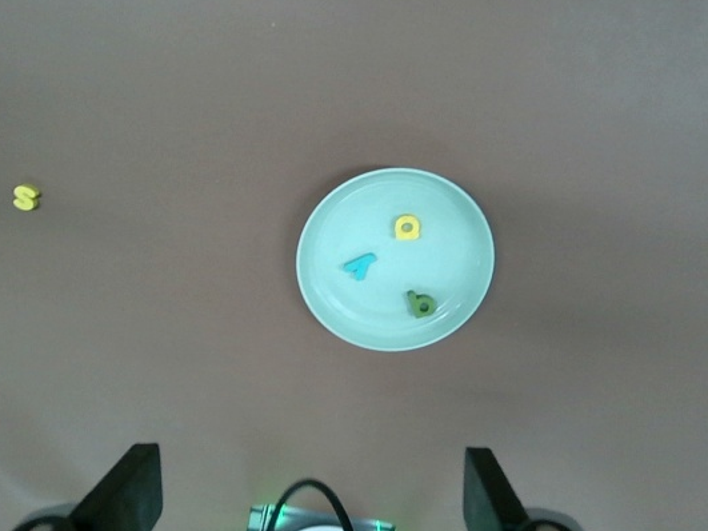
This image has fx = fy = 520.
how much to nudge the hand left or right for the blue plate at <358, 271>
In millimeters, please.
right 21 millimeters
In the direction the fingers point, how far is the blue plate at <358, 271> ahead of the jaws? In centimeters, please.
37.8 centimeters
